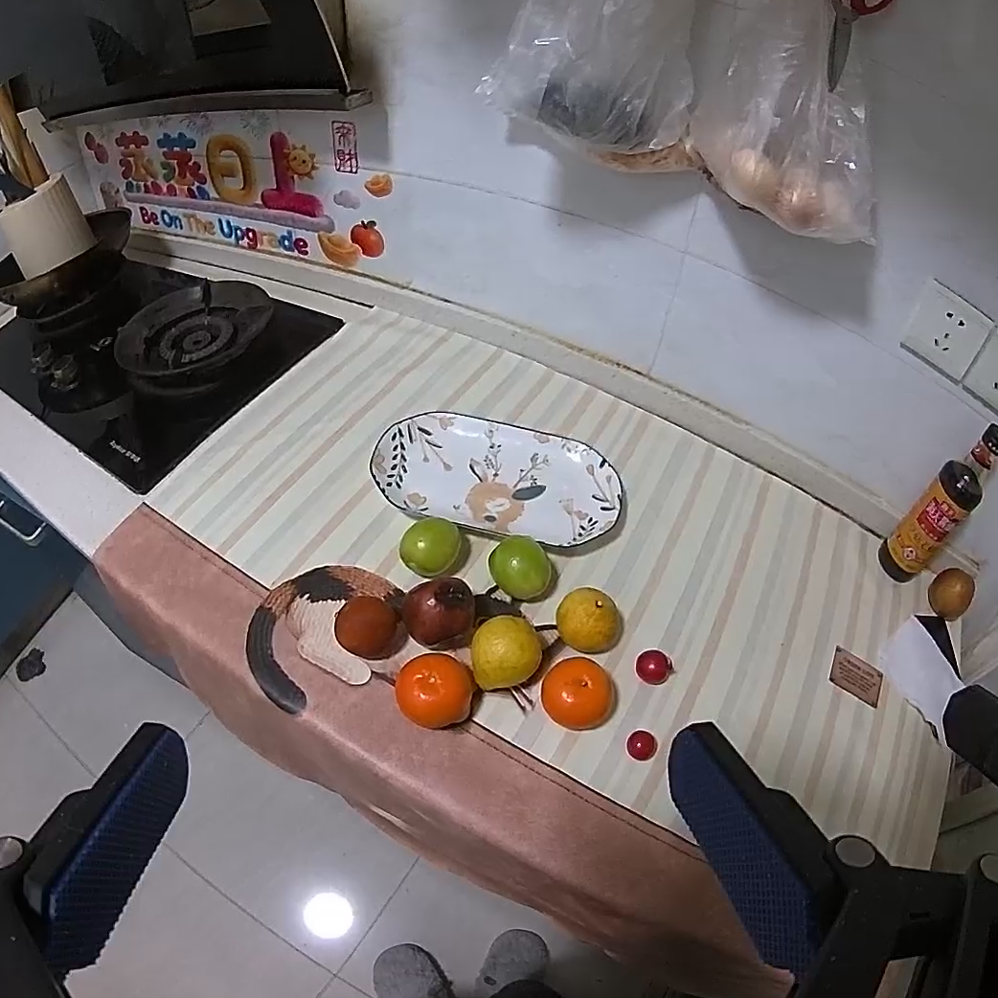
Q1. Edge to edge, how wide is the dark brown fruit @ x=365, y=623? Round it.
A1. ~6 cm

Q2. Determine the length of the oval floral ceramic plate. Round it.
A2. ~28 cm

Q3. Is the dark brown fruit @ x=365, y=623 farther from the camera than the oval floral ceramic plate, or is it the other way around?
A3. the oval floral ceramic plate

